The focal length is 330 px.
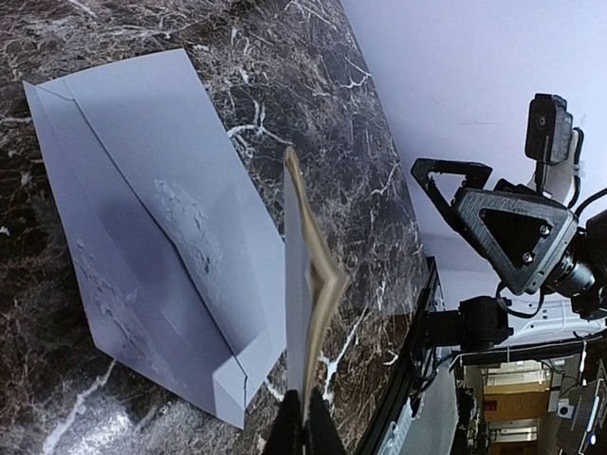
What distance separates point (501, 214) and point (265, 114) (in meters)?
0.196

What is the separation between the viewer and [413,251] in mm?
544

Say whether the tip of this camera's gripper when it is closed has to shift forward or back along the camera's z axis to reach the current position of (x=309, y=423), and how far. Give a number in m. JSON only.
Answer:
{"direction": "back", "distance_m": 0.022}

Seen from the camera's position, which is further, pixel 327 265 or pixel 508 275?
pixel 508 275

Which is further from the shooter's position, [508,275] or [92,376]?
[508,275]

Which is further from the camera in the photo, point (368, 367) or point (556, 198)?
point (368, 367)

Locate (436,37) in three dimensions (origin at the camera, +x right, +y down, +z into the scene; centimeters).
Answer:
(27.8, -37.7, 52.3)

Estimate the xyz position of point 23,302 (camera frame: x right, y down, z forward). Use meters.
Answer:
(-0.113, 0.031, 0.100)

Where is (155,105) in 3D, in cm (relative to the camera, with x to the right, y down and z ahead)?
(-8.3, -7.3, 17.2)

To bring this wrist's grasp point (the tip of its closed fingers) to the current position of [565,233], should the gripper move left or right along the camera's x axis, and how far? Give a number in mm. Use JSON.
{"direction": "right", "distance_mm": 168}

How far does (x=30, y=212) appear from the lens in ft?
0.355

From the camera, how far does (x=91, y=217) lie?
0.132 metres

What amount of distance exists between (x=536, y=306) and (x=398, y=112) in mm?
451

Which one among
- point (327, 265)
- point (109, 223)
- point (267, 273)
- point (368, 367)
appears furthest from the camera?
point (368, 367)

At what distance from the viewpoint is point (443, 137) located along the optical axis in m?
0.588

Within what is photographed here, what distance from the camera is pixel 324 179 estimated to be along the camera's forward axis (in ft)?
1.063

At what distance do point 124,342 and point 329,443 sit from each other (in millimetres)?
115

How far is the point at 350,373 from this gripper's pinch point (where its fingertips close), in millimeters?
235

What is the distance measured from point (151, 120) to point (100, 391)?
0.478 ft

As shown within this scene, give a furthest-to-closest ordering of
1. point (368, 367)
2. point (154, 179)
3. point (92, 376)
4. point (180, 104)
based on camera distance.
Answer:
point (368, 367) → point (180, 104) → point (154, 179) → point (92, 376)

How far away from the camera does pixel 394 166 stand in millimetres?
542

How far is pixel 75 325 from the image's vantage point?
117 mm

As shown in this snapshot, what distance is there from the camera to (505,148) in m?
0.532

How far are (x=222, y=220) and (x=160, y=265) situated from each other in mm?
54

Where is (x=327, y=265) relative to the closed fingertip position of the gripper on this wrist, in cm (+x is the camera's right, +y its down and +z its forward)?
(0.6, -4.4, -0.3)

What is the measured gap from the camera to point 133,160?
15.6cm

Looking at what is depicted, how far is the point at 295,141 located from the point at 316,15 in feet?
0.828
